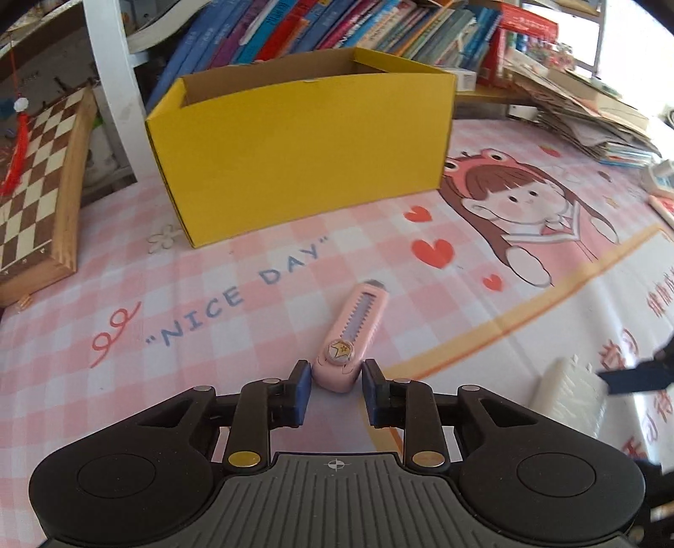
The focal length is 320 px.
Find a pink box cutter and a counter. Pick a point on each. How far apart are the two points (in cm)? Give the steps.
Pink box cutter: pixel (352, 337), depth ≈ 16.1 cm
Counter: pixel (210, 337), depth ≈ 19.0 cm
Offset in the image plane ≈ 9.0 cm
Depth offset = 19.0 - 16.1 = 2.9 cm
Straight-line distance = sqrt(offset in the image plane^2 + depth offset^2) = sqrt(9.0^2 + 2.9^2) = 9.5 cm
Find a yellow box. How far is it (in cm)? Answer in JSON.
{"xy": [303, 148], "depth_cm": 21.2}
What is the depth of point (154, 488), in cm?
4.5
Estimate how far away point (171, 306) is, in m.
0.207
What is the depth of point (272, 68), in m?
0.317
